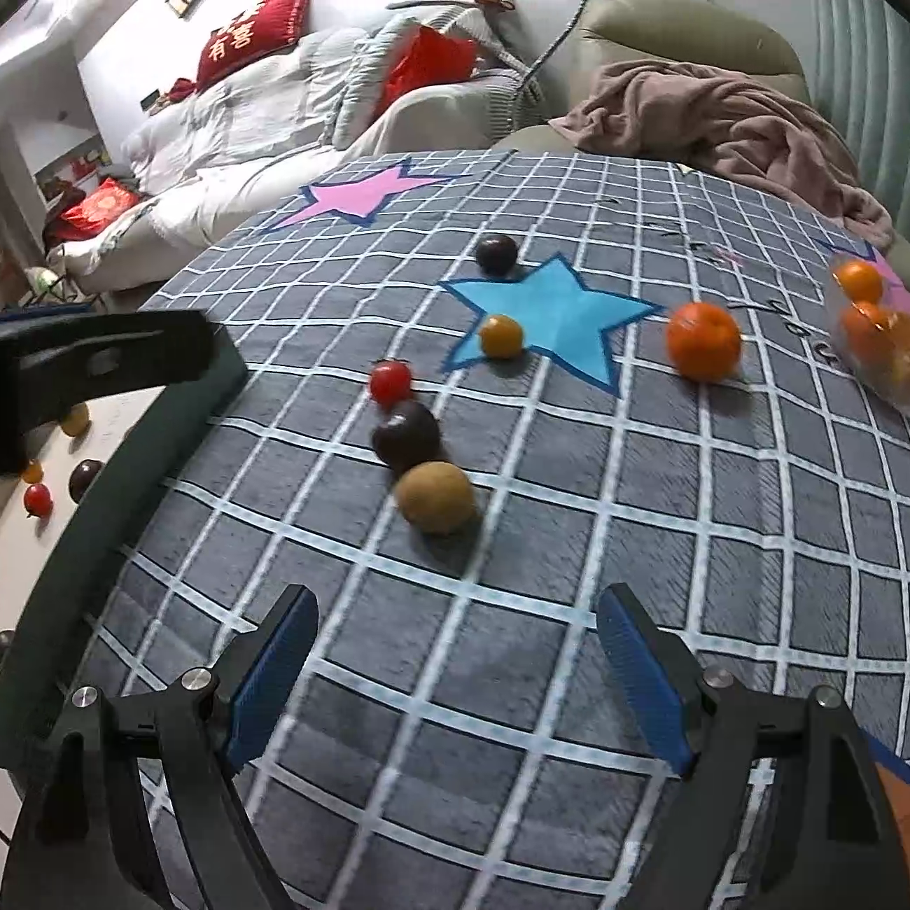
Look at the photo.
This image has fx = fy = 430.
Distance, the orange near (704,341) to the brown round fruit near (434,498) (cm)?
They're about 14 cm apart.
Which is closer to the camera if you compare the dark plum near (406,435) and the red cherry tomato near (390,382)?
The dark plum is in front.
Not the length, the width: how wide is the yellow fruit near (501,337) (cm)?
Around 2 cm, I'd say.
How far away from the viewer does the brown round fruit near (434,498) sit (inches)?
The camera is 6 in from the brown round fruit near (434,498).
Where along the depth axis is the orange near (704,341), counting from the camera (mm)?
162 mm from the camera.
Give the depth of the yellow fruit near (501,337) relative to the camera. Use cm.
Depth: 19 cm.
